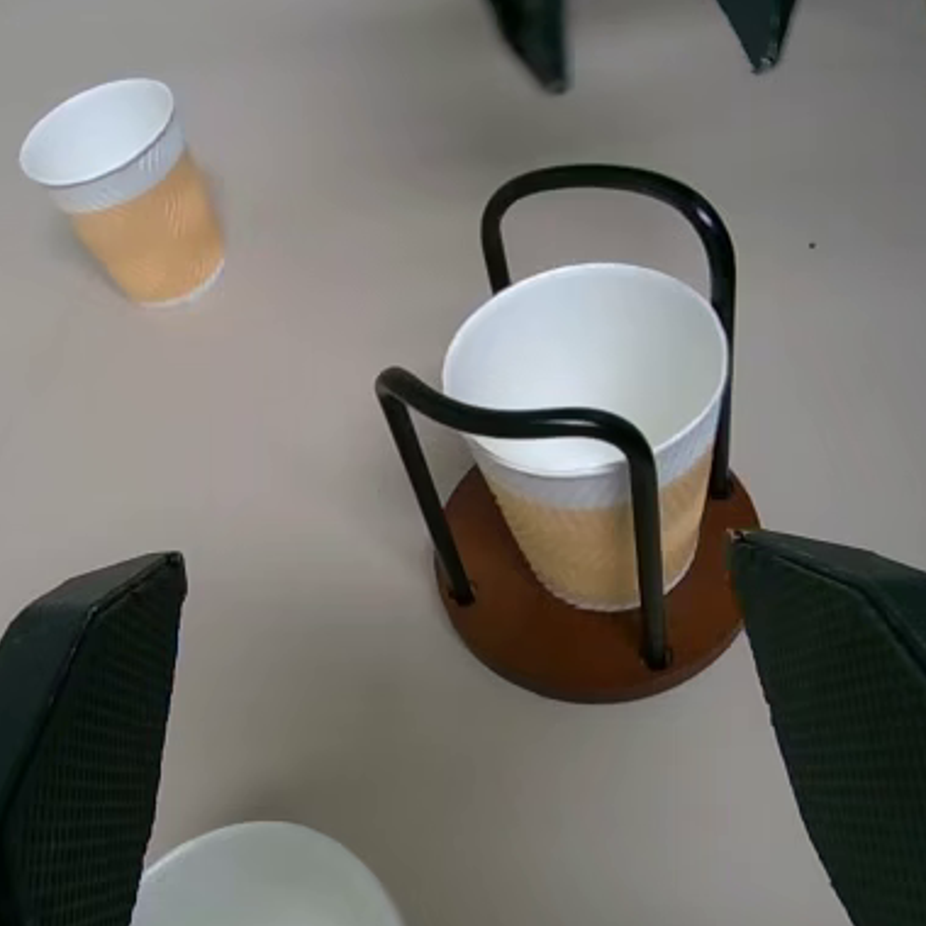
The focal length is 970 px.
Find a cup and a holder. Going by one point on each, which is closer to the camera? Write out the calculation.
Cup: at (110, 159), depth ~ 41.4 cm
Holder: at (561, 671), depth ~ 28.0 cm
Comparison: 28.0 < 41.4
Closer to the camera: holder
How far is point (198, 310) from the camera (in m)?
0.431
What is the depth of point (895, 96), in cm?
38.7
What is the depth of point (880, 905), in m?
0.076
